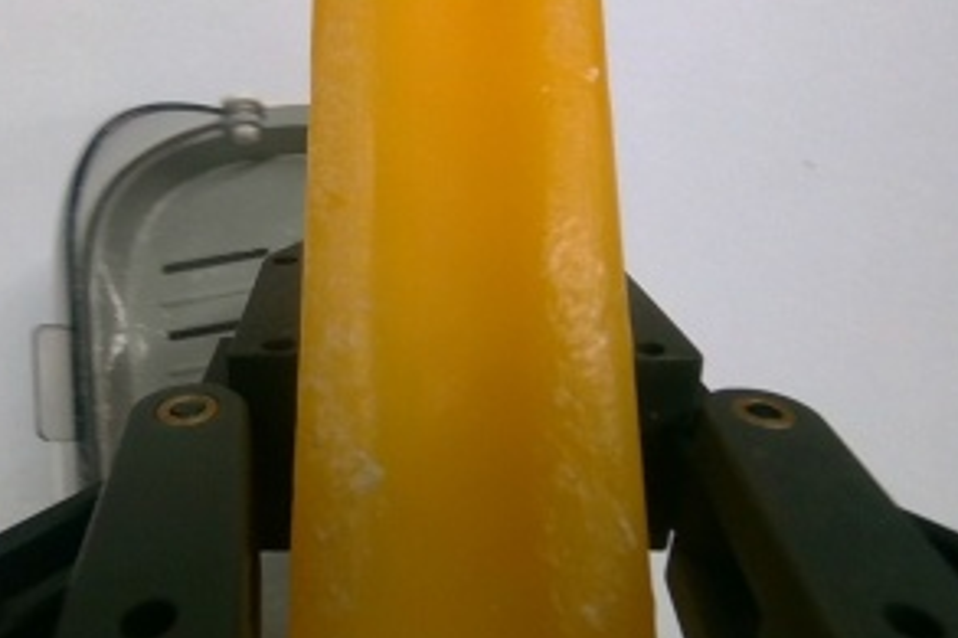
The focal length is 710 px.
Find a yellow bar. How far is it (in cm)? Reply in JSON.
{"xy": [472, 603], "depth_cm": 6.7}
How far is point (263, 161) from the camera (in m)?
0.169
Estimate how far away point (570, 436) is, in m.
0.071
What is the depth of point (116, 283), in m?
0.160
